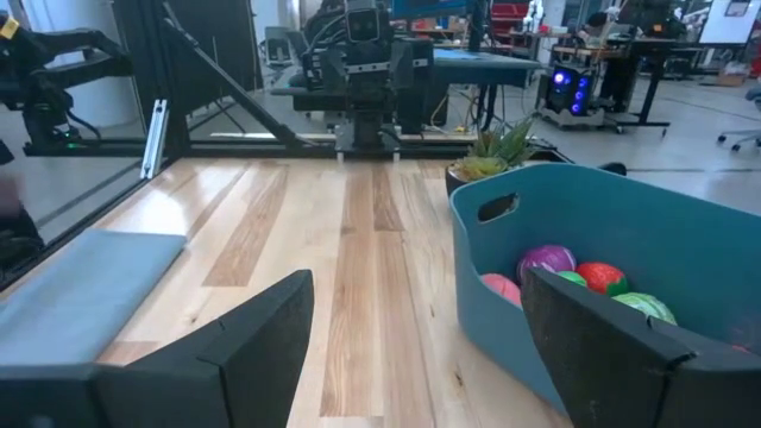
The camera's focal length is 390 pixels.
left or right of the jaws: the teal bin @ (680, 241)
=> Right.
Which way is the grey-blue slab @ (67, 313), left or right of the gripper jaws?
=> Left.
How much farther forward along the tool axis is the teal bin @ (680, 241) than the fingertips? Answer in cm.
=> 20.1 cm.
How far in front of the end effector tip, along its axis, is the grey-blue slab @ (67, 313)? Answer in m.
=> 0.181 m.
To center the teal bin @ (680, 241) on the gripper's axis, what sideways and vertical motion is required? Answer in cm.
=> Right 24.3 cm, then down 7.9 cm.
